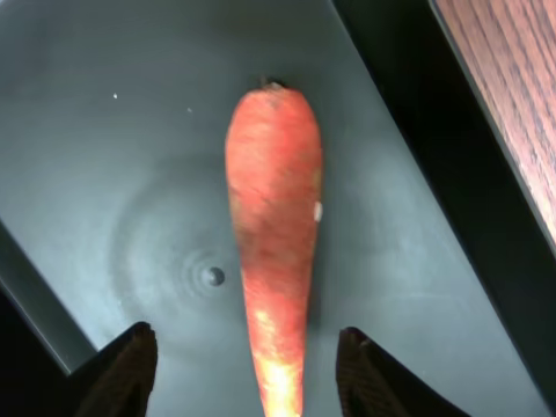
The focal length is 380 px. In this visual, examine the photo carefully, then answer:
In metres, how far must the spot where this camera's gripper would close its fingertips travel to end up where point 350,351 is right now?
0.026

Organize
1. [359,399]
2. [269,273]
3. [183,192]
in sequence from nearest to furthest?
[359,399] < [269,273] < [183,192]

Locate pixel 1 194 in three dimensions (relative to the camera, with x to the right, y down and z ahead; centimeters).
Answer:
(-11.1, -0.6, 14.1)

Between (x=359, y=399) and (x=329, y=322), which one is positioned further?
(x=329, y=322)

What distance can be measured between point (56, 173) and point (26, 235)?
31 millimetres

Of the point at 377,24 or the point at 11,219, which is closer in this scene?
the point at 377,24

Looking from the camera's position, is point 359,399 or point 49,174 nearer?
point 359,399

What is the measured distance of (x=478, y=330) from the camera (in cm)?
14.4

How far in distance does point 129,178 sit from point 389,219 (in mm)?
96

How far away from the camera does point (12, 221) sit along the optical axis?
144 millimetres

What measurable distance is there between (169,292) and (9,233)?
71 mm

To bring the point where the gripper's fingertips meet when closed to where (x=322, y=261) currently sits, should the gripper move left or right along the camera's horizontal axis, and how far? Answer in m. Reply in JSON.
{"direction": "right", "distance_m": 0.025}

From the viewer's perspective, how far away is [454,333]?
14.5 cm

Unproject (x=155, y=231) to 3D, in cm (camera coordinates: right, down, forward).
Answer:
(-4.7, 0.9, 14.1)

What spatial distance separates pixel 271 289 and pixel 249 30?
0.084 m

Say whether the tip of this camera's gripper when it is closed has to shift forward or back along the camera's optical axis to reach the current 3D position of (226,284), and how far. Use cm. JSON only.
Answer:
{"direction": "forward", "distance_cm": 5.0}

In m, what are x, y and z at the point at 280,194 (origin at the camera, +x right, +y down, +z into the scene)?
(0.001, -0.004, 0.108)

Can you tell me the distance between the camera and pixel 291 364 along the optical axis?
0.425 feet

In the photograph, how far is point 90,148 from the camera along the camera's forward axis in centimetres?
13.5

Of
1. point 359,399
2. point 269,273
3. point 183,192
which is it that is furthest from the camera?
point 183,192

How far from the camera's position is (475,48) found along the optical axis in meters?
0.123

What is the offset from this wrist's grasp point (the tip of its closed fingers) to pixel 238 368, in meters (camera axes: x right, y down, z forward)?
(-0.008, 0.032, 0.058)

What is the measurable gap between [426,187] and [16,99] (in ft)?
0.499

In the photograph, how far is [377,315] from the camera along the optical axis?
144mm

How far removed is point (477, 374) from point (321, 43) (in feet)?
0.441

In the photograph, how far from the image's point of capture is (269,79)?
0.127 meters

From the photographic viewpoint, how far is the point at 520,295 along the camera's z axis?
0.138 meters
